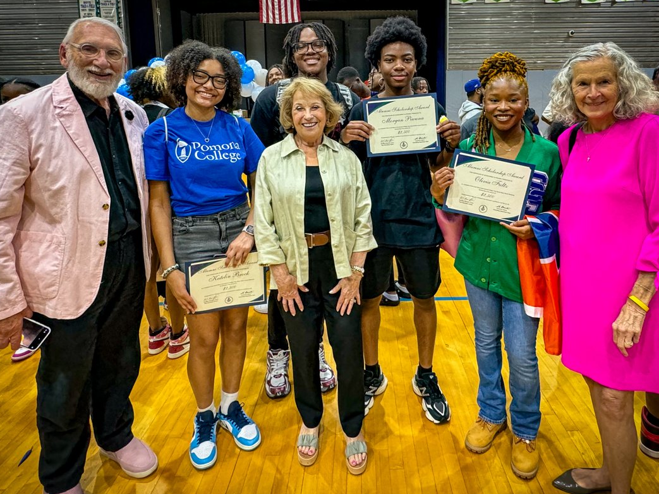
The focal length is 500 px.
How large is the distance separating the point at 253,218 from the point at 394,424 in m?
1.26

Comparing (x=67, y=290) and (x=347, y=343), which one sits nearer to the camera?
(x=67, y=290)

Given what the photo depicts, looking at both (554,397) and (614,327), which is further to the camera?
(554,397)

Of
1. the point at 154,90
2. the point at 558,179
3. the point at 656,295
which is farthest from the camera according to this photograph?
the point at 154,90

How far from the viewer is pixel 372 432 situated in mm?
2426

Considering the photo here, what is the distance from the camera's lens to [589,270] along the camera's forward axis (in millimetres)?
1663

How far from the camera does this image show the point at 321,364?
286 centimetres

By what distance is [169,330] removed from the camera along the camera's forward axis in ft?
11.3

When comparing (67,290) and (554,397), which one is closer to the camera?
(67,290)

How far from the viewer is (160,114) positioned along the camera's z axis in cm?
287

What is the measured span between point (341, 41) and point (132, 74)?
8057 millimetres

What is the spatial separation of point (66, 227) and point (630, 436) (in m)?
2.04

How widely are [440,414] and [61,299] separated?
1785 mm

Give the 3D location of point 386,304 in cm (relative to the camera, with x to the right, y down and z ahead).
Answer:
(47, 47, 410)

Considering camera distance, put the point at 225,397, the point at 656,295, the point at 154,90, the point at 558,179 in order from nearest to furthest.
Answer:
the point at 656,295
the point at 558,179
the point at 225,397
the point at 154,90

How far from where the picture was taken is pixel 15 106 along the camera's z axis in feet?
5.25

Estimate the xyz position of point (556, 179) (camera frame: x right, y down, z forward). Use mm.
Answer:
(868, -257, 1922)

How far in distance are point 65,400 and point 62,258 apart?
523mm

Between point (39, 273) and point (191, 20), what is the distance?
1001 centimetres

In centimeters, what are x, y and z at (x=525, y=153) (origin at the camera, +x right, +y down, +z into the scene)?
(75, -36, 192)

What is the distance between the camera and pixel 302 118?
6.20 feet

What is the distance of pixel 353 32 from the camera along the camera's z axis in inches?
412

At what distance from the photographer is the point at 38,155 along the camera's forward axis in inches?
63.9
